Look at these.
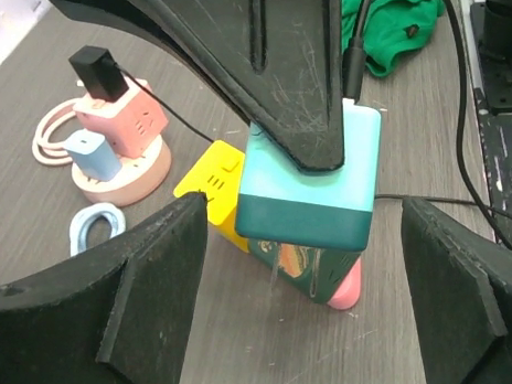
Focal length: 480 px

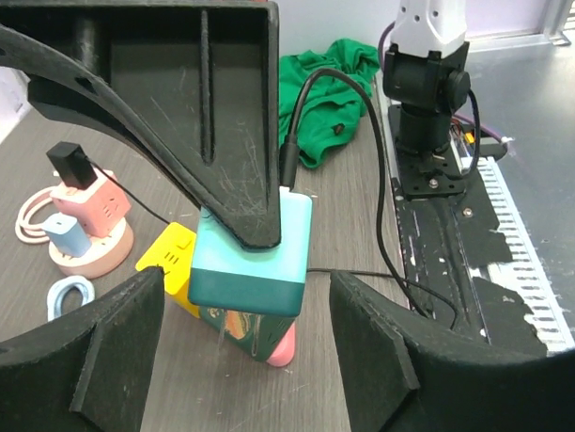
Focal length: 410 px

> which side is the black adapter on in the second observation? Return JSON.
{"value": "left"}
